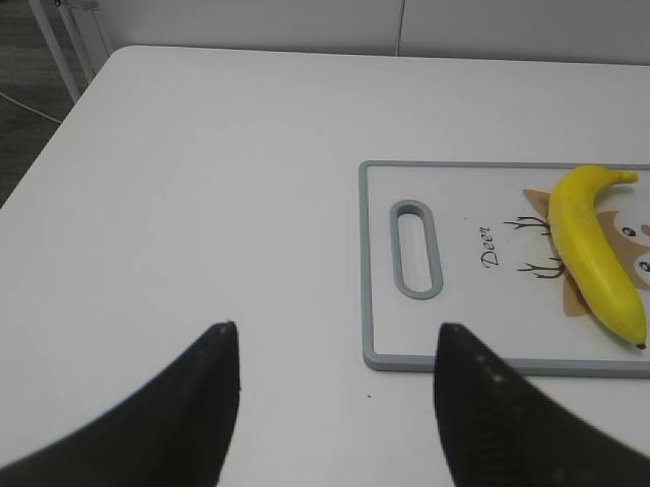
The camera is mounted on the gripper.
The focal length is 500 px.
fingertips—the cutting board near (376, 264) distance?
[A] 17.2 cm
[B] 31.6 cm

[B] 31.6 cm

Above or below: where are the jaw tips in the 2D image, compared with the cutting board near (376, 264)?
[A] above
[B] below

[B] below

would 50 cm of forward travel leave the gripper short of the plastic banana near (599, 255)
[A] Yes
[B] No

[B] No

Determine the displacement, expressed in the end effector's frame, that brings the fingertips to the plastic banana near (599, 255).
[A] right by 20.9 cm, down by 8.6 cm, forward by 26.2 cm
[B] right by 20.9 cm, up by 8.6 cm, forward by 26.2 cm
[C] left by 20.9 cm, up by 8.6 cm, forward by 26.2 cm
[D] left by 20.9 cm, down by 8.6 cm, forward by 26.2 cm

[A] right by 20.9 cm, down by 8.6 cm, forward by 26.2 cm

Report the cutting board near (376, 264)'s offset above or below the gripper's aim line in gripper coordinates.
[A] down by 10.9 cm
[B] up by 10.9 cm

[A] down by 10.9 cm

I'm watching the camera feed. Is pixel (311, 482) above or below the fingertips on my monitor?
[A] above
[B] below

[B] below

